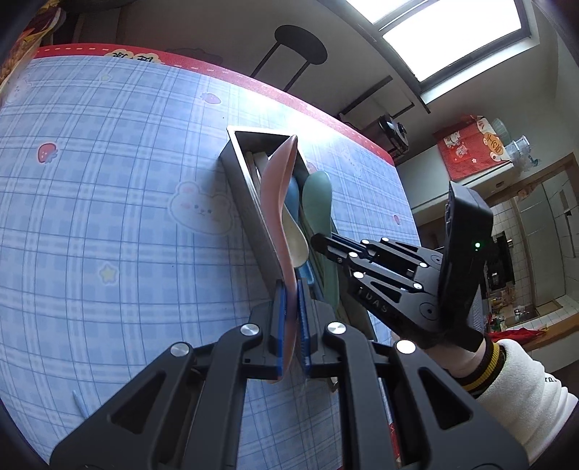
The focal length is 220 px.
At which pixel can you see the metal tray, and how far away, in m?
[250, 217], 0.213 m

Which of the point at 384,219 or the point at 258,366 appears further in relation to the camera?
the point at 384,219

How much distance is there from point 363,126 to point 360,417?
68.84 inches

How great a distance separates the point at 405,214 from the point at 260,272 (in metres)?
0.468

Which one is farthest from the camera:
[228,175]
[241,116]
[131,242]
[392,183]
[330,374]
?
[392,183]

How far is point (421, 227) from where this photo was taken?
201.9 centimetres

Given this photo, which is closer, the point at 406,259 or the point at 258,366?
the point at 258,366

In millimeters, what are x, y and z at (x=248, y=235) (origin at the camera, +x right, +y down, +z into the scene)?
(-42, 4, 226)

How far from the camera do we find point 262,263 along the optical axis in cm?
21.6

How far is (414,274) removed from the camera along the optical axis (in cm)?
18.0

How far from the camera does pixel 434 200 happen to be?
1.508m

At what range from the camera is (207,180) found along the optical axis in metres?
0.219

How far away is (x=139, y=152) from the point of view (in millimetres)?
178

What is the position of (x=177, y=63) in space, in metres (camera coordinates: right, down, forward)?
(-0.173, -0.261, 0.237)

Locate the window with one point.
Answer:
(452, 40)

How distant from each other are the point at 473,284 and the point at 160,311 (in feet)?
0.759

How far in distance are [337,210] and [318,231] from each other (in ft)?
0.430

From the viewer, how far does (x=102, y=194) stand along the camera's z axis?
5.69 inches

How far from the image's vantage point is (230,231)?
0.218m
